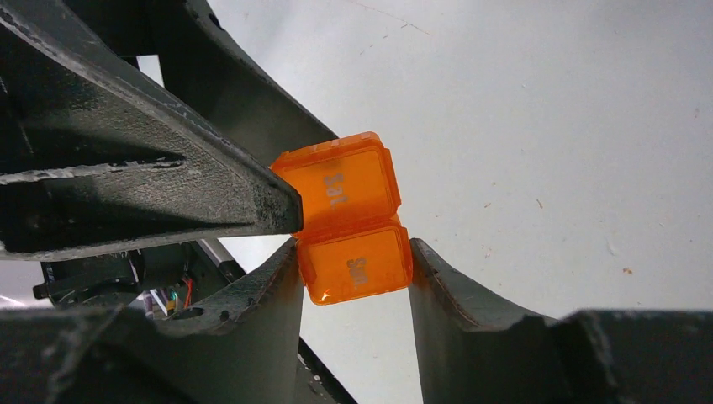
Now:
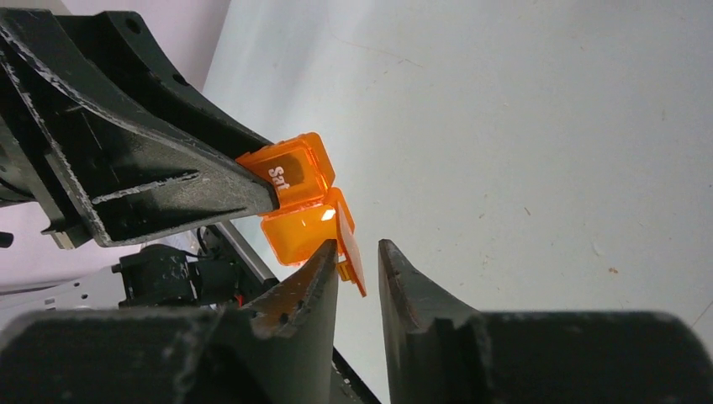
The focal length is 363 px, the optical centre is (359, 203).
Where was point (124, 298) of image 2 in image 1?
[41, 282]
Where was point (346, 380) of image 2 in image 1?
[316, 377]
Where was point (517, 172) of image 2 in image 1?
[531, 160]
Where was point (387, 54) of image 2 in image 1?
[388, 15]
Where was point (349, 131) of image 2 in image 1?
[335, 100]
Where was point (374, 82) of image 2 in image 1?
[370, 46]
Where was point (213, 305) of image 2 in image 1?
[153, 291]
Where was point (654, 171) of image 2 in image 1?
[681, 170]
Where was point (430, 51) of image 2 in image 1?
[440, 18]
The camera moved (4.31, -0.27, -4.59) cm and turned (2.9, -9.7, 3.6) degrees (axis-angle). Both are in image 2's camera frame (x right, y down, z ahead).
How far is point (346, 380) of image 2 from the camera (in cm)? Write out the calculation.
Same point in image 1: (316, 377)
Lens distortion: small
With the camera's turn undone = (316, 377) rotated by (-2.9, 9.7, -3.6) degrees = (389, 400)
Shift in x = 389 - 346 = 43 px
Pixels from centre = 389 - 359 = 30 px
Depth = (focal length × move right - pixels from centre × move ahead) / shift = (363 × 4.31 - 30 × (-4.59)) / 43 = (1564.53 - (-137.7)) / 43 = 1702.23 / 43 = 39.6 cm
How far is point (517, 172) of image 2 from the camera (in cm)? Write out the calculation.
Same point in image 1: (531, 160)
Lens distortion: small
With the camera's turn undone = (531, 160) rotated by (-2.9, 9.7, -3.6) degrees = (609, 161)
Shift in x = 609 - 517 = 92 px
Pixels from centre = 609 - 359 = 250 px
Depth = (focal length × move right - pixels from centre × move ahead) / shift = (363 × 4.31 - 250 × (-4.59)) / 92 = (1564.53 - (-1147.5)) / 92 = 2712.03 / 92 = 29.5 cm
